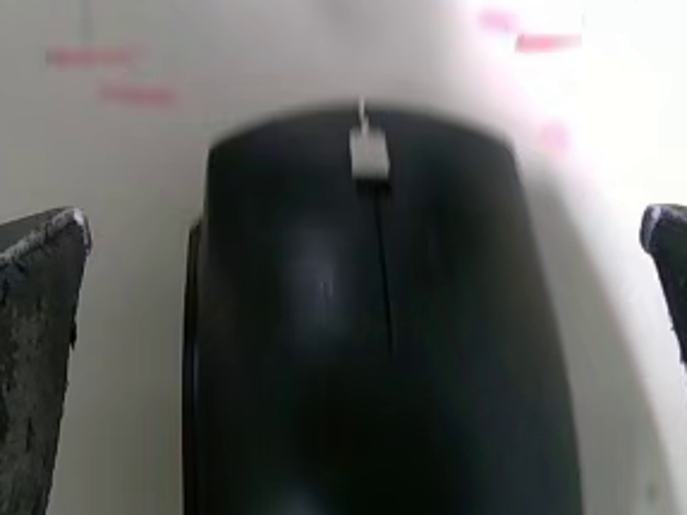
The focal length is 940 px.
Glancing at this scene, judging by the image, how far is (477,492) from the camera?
0.432ft

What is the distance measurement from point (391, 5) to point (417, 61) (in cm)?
1.5

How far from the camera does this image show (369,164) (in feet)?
0.497

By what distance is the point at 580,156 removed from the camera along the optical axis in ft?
0.618

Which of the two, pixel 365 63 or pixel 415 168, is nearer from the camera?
pixel 415 168

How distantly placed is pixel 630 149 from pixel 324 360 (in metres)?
0.087

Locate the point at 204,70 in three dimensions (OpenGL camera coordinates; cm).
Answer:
(-3.0, 3.9, -19.4)

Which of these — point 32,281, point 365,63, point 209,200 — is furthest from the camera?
point 365,63

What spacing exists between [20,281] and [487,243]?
0.092 m

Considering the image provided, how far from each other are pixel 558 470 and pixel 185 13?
12.1 cm

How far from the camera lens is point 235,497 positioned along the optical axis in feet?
0.443

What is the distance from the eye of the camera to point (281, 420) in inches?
5.32

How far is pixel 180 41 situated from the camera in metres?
0.197

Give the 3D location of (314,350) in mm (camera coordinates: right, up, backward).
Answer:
(-5, -13, -138)

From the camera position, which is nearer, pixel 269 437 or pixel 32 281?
pixel 32 281

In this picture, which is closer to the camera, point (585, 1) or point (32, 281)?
point (32, 281)

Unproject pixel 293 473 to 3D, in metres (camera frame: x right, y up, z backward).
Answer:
(-0.007, -0.029, -0.131)

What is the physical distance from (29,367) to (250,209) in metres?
0.079

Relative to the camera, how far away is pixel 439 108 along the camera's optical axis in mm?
192

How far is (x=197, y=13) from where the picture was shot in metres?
0.199

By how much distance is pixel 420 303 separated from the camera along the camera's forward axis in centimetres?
14.2

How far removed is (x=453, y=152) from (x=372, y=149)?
15mm

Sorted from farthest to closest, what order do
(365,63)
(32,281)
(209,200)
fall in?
(365,63) → (209,200) → (32,281)
